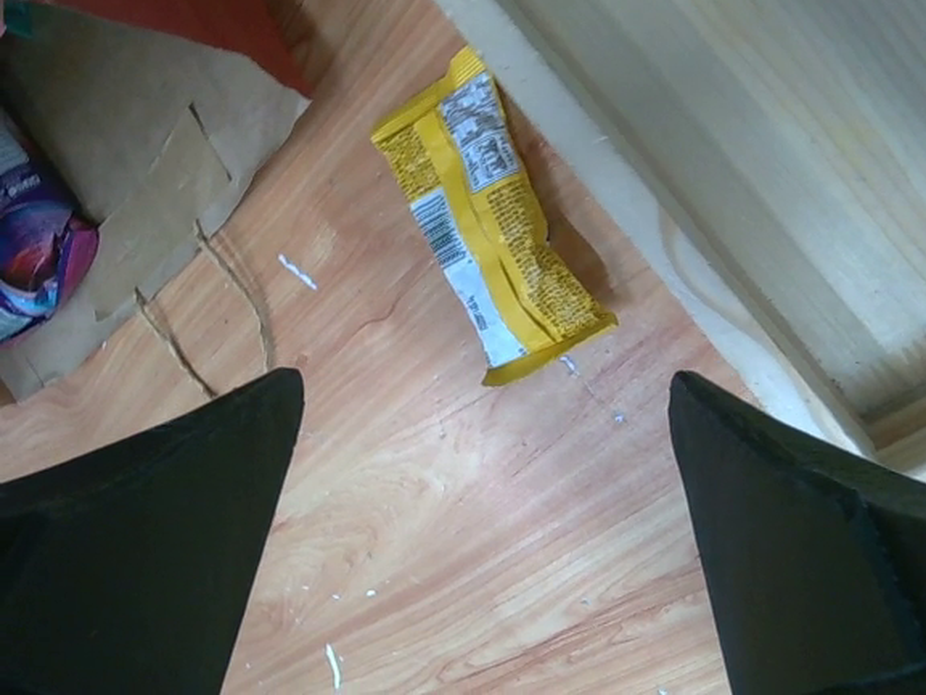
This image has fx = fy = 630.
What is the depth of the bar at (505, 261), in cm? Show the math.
True size ~ 12.1 cm
Endpoints: (420, 95), (554, 357)
Size in pixels = sqrt((554 - 420)**2 + (357 - 95)**2) = 294 px
Depth = focal length * true size / size in pixels = 630 * 12.1 / 294 = 25.9 cm
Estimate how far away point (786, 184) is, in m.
0.222
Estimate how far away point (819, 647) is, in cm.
7.9
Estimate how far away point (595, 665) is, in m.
0.314
